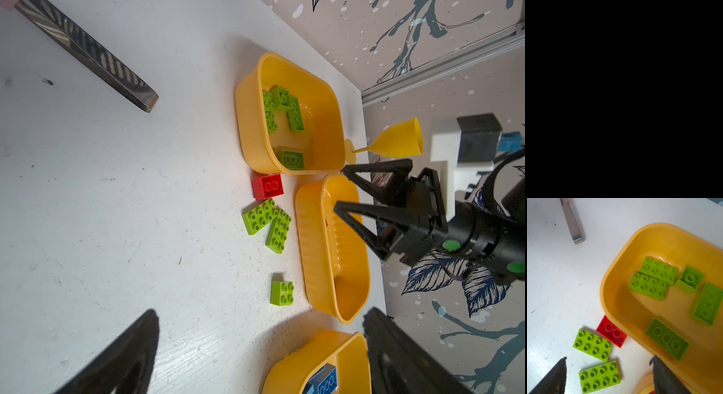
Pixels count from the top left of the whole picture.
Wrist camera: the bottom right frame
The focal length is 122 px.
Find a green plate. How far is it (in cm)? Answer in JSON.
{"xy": [599, 377], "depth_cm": 19.5}
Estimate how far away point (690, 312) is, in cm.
21.2
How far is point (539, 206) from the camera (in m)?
0.305
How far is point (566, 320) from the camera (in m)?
0.231
